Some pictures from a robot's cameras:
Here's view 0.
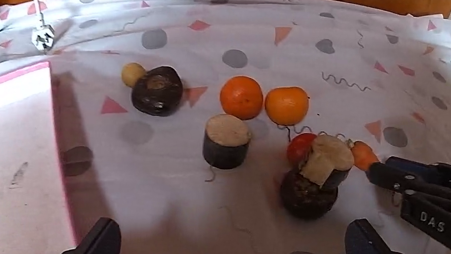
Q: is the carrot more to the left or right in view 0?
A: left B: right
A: B
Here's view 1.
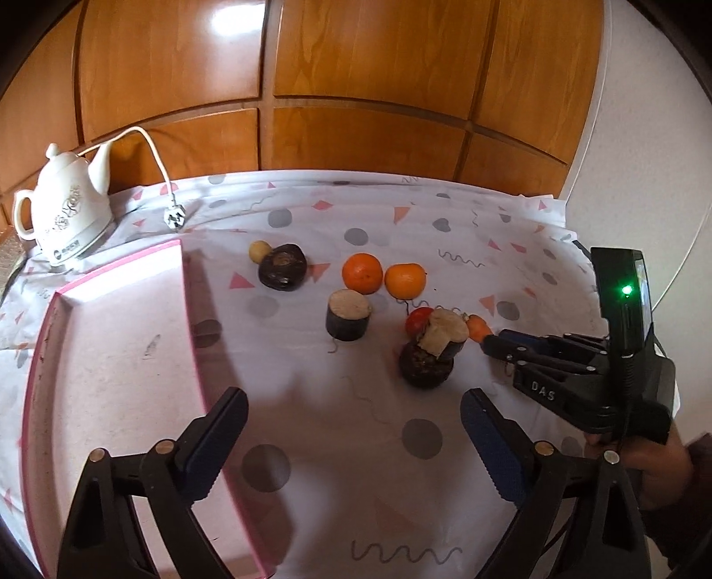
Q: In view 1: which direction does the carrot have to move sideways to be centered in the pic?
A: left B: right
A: A
